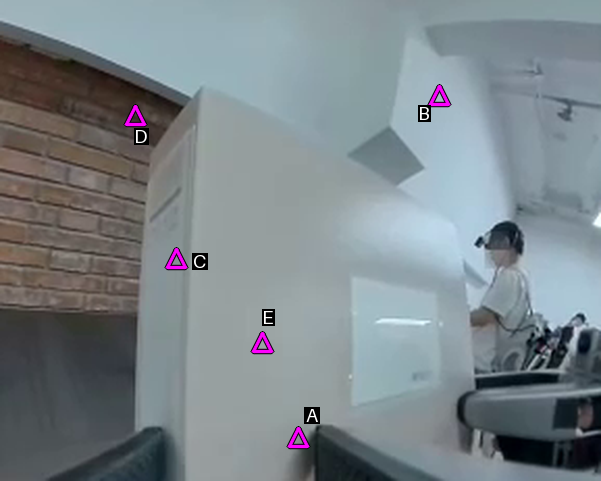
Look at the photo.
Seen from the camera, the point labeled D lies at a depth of 778 mm.
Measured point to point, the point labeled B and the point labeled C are 1609 mm apart.
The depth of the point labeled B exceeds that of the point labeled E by 1289 mm.
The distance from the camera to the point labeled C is 88 mm.
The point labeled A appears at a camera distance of 90 mm.
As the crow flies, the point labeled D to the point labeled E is 902 mm.
